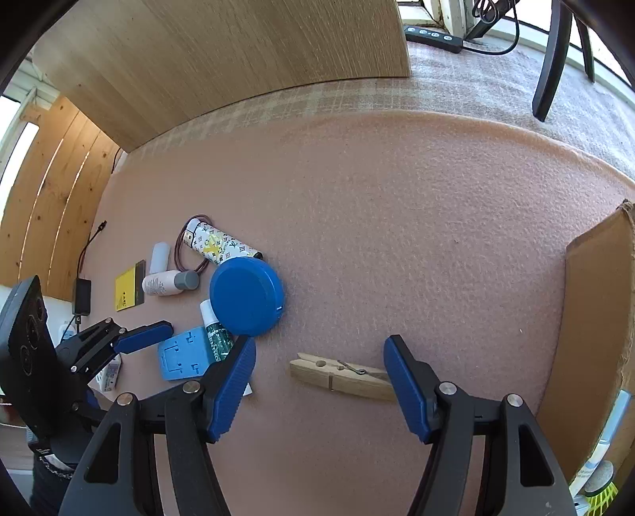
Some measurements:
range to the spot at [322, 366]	5 inches.
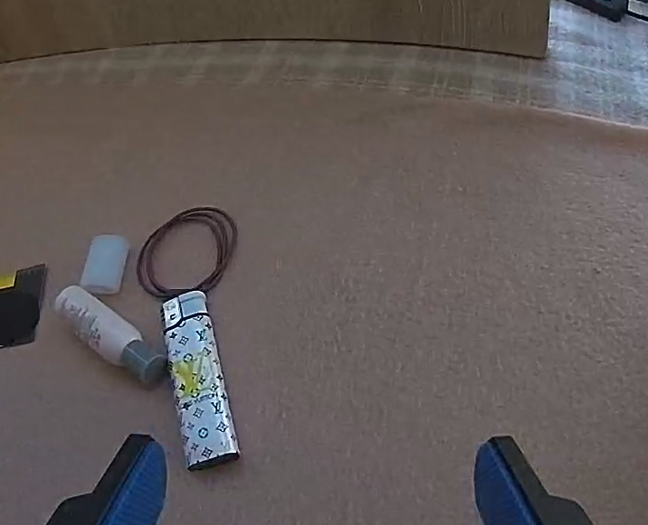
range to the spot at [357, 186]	11 inches.
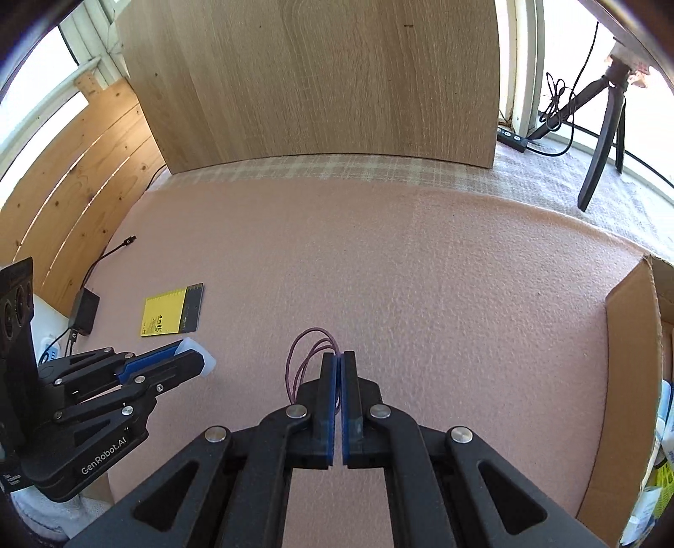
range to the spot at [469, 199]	8 inches.
